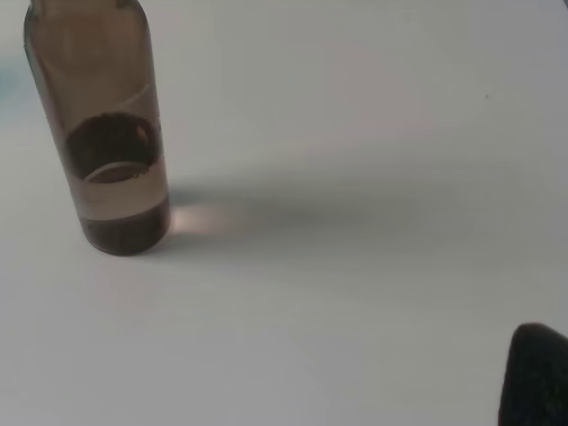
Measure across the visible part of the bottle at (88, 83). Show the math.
Physical size: about 6.4 cm
Opposite edges: (39, 91), (154, 74)
Size in the image = sqrt((154 - 39)^2 + (91 - 74)^2) = 116 px
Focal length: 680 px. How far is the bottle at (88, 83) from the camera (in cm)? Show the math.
Distance from the camera = focal length * physical size / size in the image = 680 * 6.4 / 116 = 37.5 cm
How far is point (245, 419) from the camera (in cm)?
38.2
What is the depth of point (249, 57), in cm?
59.5
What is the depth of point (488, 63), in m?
0.577
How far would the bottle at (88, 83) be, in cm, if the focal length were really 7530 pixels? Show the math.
Distance from the camera = focal length * physical size / size in the image = 7530 * 6.4 / 116 = 415.4 cm
